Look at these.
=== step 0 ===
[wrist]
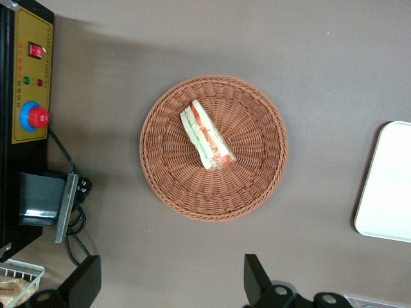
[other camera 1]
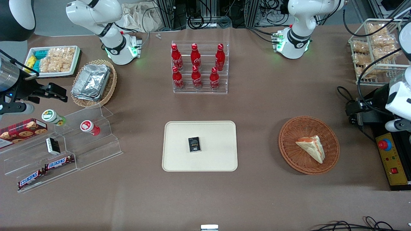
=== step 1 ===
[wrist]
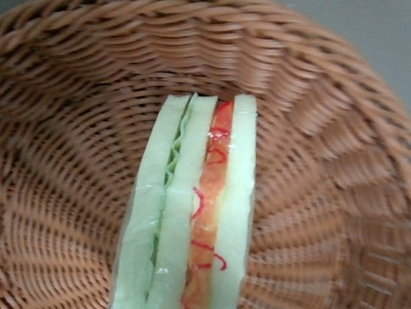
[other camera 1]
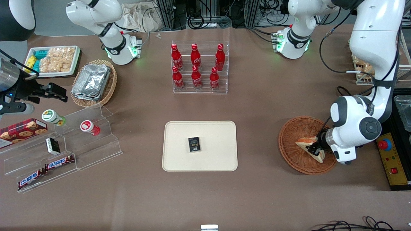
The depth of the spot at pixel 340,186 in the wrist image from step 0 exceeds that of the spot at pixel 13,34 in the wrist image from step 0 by 16.2 cm.
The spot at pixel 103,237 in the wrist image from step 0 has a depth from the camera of 58.8 cm.
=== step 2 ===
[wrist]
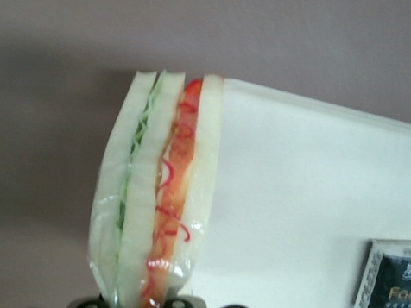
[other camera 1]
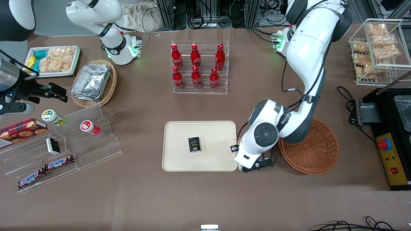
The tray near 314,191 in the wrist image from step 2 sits 28.4 cm from the camera.
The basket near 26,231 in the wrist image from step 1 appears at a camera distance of 22.3 cm.
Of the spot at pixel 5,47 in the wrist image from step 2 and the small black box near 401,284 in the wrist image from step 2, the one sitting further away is the small black box near 401,284 in the wrist image from step 2.
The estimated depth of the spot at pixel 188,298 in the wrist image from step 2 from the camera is 12.8 cm.
